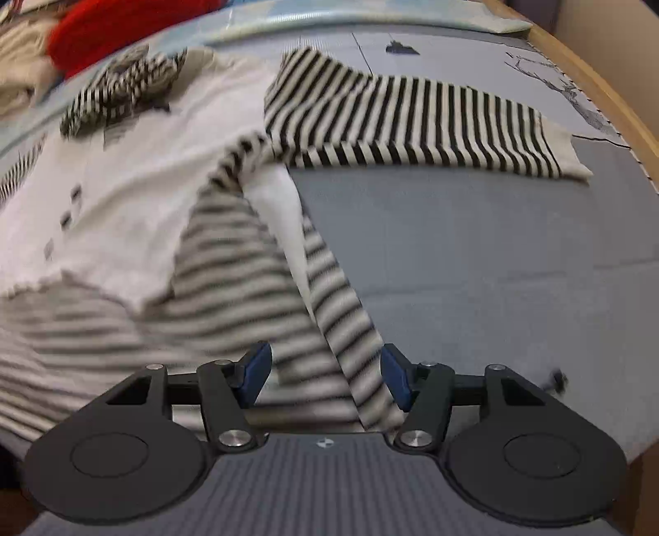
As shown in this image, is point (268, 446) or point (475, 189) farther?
point (475, 189)

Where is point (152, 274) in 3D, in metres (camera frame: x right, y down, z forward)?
(-0.152, -0.003, 0.232)

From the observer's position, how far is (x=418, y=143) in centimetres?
28.8

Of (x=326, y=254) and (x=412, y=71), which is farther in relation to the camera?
(x=412, y=71)

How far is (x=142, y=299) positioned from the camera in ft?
0.723

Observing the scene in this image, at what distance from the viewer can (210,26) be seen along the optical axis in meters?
0.547

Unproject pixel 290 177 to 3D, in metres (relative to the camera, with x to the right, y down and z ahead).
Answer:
(-0.038, -0.095, 0.277)

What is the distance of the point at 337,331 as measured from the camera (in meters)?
0.205

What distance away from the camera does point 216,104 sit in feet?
1.146

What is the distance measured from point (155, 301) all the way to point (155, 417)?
0.191 meters

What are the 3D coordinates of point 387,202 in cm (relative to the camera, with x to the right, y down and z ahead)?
(4.9, -6.7, 26.3)

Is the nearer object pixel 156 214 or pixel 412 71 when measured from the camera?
pixel 156 214

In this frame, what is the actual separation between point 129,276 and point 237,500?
25.9 cm

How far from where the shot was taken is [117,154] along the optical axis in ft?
1.047

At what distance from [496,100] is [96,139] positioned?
590mm

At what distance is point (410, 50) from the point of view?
420 millimetres

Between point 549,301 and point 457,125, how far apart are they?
219 millimetres

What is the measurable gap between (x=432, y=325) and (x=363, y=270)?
0.066 meters

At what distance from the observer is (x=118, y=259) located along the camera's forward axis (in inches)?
9.72

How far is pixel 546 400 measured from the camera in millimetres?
62

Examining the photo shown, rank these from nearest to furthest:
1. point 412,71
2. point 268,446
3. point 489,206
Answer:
point 268,446 < point 489,206 < point 412,71

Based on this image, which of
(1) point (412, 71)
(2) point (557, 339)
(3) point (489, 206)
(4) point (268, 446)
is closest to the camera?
(4) point (268, 446)

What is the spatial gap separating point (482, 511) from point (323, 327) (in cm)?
17.5
